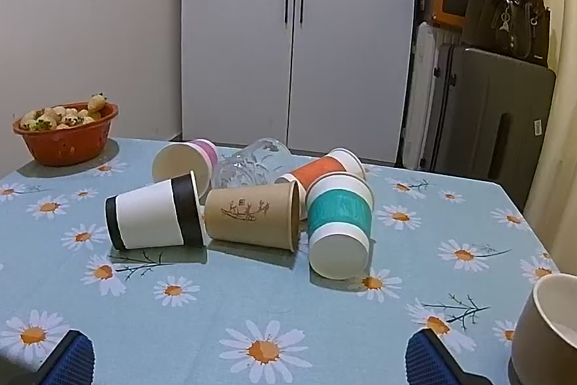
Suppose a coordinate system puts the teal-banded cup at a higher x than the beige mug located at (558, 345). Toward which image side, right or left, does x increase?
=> Left.
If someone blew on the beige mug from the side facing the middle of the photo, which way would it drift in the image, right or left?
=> Right.
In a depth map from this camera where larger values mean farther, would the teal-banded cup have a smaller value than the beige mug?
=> No.
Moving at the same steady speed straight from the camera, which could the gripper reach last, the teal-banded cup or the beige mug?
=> The teal-banded cup.
